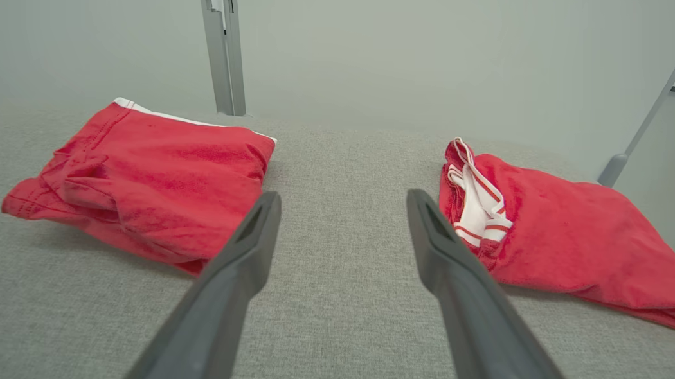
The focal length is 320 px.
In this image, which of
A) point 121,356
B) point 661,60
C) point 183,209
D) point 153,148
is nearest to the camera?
point 121,356

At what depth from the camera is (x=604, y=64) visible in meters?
0.66

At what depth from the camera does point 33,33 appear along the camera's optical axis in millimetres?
691

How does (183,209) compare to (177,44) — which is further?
(177,44)

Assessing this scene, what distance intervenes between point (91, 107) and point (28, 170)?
0.19 meters

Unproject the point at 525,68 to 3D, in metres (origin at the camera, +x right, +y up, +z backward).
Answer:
(0.406, 0.261, -0.674)

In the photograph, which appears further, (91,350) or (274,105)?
(274,105)

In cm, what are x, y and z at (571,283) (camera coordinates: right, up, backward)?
(16.4, -6.6, -22.4)

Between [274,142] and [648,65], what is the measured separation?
32.69 inches

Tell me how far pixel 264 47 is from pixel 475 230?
0.61m

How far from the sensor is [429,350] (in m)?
0.20

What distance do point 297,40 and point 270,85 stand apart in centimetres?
12.2

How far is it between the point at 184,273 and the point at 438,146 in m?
0.33

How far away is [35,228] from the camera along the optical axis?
0.24 meters

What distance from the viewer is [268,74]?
71.9 centimetres

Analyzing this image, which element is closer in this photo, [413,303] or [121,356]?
[121,356]

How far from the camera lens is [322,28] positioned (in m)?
0.66

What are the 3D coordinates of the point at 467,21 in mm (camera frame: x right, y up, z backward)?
(266, 342, -631)

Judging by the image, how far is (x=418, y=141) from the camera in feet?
1.42

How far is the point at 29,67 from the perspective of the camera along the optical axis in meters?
0.74

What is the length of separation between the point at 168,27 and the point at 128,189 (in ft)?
2.06

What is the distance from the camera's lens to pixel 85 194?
199 millimetres

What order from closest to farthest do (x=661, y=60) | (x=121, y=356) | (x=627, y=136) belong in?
(x=121, y=356) < (x=661, y=60) < (x=627, y=136)
